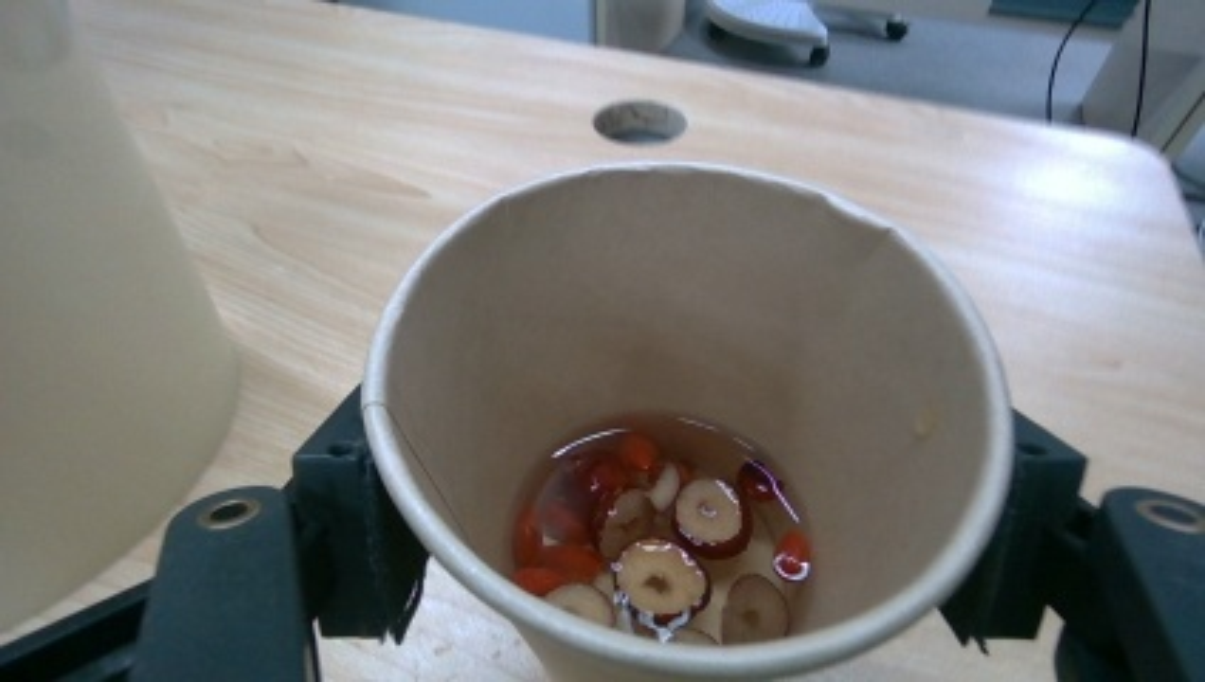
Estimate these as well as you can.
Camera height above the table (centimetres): 15.8
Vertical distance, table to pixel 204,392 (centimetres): 1.7
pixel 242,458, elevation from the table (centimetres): 0.0
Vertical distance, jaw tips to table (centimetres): 7.1
